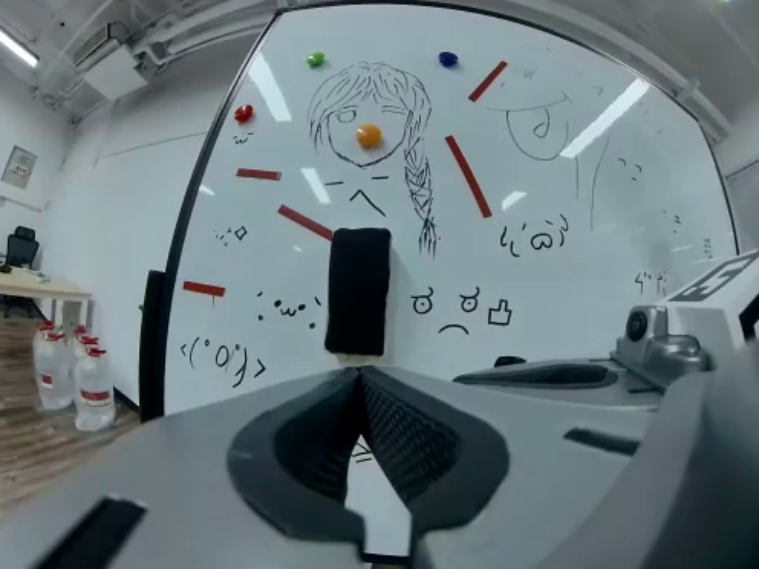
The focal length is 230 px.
In the real world, the longest dimension of the eraser at (360, 292) is about 11.1 centimetres.
The real-world width of the eraser at (360, 292) is close to 5.3 centimetres.
The distance between the camera and the eraser at (360, 292) comes out to 19.5 centimetres.
